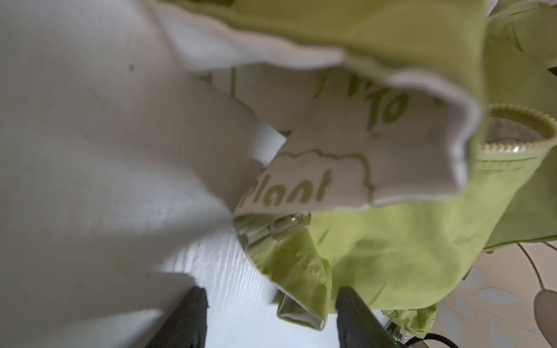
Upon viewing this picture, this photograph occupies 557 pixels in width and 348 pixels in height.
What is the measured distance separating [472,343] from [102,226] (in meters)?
0.856

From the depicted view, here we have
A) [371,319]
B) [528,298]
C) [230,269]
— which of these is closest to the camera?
[371,319]

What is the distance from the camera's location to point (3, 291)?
54mm

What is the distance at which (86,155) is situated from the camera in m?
0.060

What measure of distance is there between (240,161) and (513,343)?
819mm

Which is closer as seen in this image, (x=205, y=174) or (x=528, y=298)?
(x=205, y=174)

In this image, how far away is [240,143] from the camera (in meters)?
0.100

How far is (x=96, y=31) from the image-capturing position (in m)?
0.055

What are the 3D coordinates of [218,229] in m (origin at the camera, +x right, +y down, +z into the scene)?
(-0.025, 0.022, 0.101)

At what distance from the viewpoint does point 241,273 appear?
117mm

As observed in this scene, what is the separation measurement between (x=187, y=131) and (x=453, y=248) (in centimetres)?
18.6

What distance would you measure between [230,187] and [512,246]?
0.770 meters

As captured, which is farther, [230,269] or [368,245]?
[368,245]

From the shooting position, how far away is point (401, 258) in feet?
0.582

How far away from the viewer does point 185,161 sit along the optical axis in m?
0.082

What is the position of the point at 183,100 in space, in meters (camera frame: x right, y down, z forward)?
(-0.031, -0.022, 0.076)

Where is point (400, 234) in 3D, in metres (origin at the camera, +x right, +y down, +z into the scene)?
(0.083, 0.039, 0.168)

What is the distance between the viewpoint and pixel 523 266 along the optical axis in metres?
0.575

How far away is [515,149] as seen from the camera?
0.402 ft

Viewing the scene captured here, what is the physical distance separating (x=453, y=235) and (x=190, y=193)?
169mm

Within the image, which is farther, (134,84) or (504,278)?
(504,278)

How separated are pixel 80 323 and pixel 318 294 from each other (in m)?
0.102

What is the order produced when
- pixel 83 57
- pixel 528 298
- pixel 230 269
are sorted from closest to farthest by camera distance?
pixel 83 57
pixel 230 269
pixel 528 298
